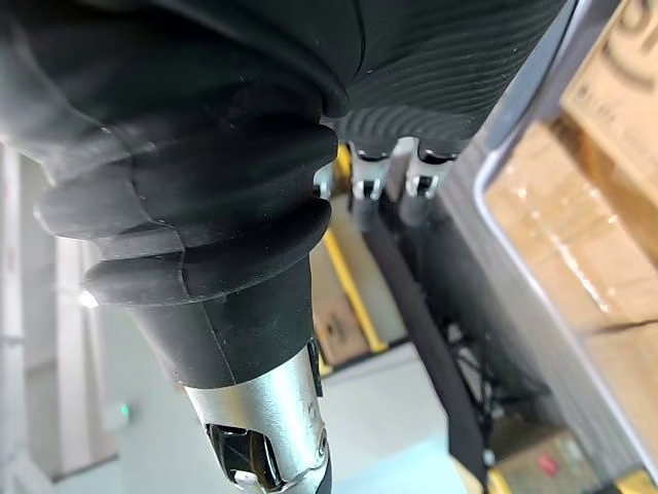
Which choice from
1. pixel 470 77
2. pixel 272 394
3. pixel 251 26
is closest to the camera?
pixel 251 26

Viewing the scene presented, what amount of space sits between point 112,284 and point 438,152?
0.11 m

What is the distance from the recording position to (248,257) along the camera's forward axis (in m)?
0.06

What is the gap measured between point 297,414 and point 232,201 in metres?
0.08

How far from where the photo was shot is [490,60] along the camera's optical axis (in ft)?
0.22

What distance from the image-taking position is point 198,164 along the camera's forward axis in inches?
2.06

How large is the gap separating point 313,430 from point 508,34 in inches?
5.13

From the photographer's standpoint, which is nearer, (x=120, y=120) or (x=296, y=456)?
(x=120, y=120)

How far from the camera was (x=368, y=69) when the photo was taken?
6.2 cm

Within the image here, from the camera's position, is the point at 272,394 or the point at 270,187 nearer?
the point at 270,187

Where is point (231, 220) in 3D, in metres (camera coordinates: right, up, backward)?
(-0.018, 0.008, -0.061)

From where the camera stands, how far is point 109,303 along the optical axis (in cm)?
6.8

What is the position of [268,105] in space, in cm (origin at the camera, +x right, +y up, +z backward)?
(-0.9, 2.8, -5.6)

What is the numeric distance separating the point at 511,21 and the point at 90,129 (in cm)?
7.9

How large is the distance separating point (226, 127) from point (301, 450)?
11.1cm

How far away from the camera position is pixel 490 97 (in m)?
0.08

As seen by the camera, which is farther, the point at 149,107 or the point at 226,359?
the point at 226,359

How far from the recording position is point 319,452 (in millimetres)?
122

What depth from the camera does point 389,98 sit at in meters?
0.07

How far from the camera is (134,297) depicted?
66mm

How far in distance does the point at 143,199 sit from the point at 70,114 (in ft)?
0.05

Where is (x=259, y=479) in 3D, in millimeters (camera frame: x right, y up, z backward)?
(-22, -78, -109)

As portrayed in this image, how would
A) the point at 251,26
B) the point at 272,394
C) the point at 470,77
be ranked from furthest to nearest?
the point at 272,394, the point at 470,77, the point at 251,26
